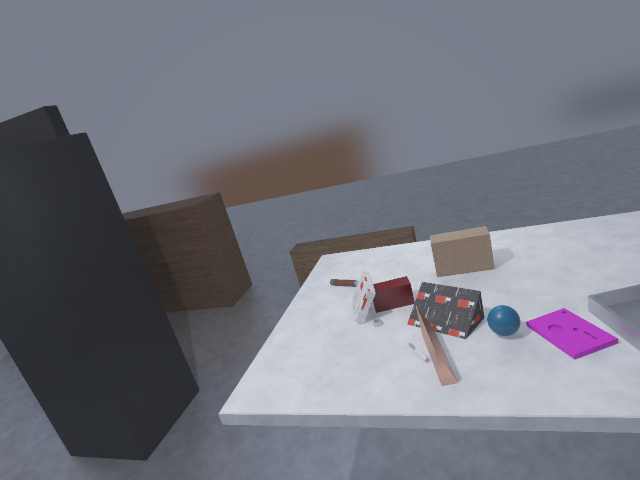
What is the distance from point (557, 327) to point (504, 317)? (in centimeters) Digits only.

10.0

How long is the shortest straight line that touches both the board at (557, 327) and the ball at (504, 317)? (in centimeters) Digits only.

1.9

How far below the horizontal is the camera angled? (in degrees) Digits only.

18

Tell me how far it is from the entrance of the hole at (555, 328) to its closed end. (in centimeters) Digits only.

0.6

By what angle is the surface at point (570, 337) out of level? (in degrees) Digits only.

0

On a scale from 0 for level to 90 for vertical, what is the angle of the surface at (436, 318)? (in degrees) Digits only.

37

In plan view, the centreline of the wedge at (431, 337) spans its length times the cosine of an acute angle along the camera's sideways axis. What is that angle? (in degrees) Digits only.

88

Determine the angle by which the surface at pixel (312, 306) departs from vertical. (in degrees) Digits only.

90

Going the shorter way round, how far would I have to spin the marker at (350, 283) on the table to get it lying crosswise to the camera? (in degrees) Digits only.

34

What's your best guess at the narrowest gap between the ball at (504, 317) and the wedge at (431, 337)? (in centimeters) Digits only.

9.5

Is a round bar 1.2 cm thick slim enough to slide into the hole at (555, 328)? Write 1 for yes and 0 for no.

1

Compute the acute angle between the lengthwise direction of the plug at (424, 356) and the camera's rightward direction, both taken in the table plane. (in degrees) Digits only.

72

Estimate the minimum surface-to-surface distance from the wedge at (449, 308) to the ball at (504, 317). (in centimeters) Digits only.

2.8

